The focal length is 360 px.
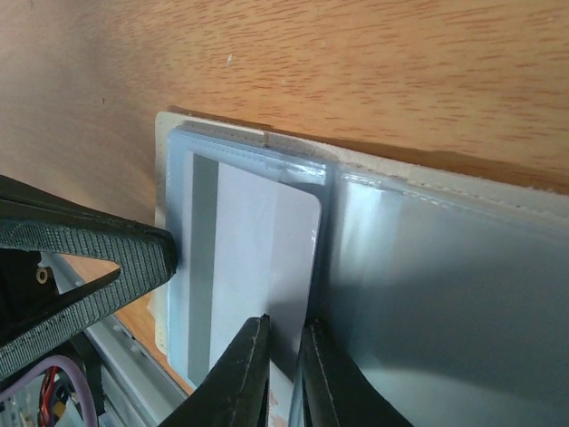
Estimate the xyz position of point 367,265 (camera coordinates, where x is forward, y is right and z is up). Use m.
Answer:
(0.078, 0.018, -0.011)

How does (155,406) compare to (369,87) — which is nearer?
(369,87)

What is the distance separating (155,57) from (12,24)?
9.42 inches

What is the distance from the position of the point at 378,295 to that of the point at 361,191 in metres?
0.02

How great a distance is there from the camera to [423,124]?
0.223 feet

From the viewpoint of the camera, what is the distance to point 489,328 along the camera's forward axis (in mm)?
62

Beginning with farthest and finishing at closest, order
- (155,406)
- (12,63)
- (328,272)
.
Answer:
(12,63)
(155,406)
(328,272)

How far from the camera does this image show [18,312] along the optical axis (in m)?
0.12

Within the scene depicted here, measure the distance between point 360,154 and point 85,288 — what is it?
4.03 inches

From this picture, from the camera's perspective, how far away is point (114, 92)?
165 millimetres

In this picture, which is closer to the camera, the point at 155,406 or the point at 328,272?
the point at 328,272

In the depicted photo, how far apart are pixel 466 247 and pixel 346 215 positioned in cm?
2.5

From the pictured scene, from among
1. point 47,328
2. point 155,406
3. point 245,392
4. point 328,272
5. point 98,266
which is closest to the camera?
point 245,392

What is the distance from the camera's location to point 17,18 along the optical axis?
0.869ft

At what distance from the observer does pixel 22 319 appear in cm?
12.6

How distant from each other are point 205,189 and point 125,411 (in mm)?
196

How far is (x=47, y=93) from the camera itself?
0.24m

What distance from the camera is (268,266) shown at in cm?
9.4

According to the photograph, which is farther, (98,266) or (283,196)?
(98,266)

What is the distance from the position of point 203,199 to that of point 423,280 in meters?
0.07

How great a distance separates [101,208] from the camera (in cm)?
20.2

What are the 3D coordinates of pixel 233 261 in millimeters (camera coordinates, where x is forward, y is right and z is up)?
(104, -15, -14)

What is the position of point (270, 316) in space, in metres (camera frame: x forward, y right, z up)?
(0.096, -0.004, -0.028)
